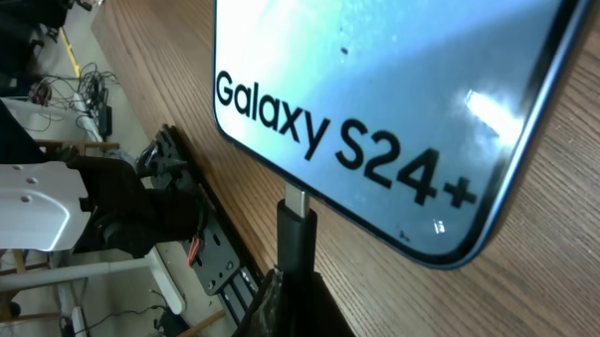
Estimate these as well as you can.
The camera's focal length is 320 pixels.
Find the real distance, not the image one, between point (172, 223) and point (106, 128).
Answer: Approximately 2.26 meters.
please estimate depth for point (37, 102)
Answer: I'd estimate 2.97 meters.
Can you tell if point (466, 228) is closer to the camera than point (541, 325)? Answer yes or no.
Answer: yes
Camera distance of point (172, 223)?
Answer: Estimated at 0.35 meters.
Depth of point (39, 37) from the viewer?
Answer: The camera is 3.14 meters from point (39, 37).
